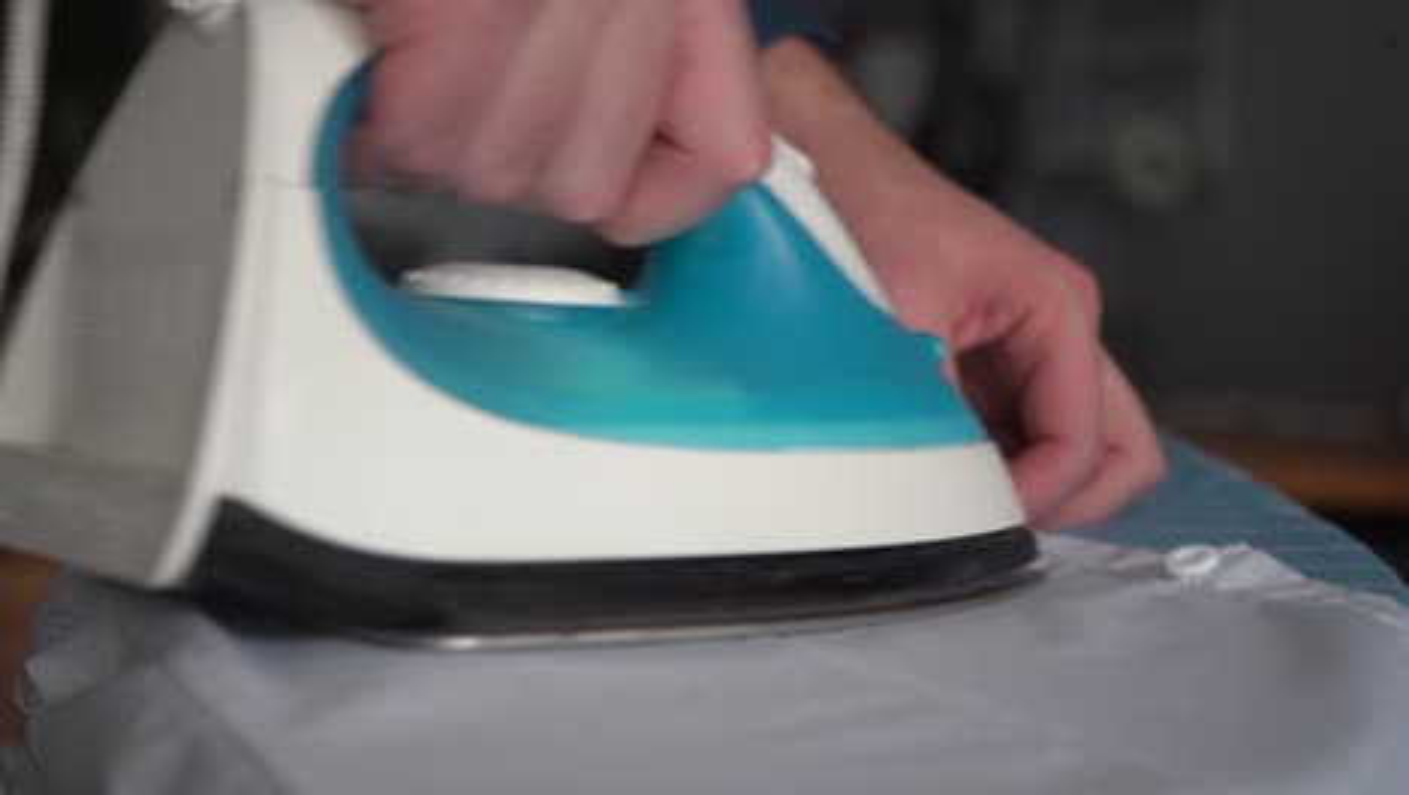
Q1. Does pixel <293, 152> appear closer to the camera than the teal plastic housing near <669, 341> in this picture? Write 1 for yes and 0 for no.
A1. 1

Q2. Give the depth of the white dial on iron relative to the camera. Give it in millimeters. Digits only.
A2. 704

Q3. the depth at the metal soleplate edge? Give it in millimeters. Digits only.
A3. 631

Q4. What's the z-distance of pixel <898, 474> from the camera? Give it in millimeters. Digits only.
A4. 705

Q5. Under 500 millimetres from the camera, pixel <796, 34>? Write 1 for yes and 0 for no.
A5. 0

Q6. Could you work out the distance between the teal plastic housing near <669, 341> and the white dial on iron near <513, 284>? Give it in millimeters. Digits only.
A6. 45

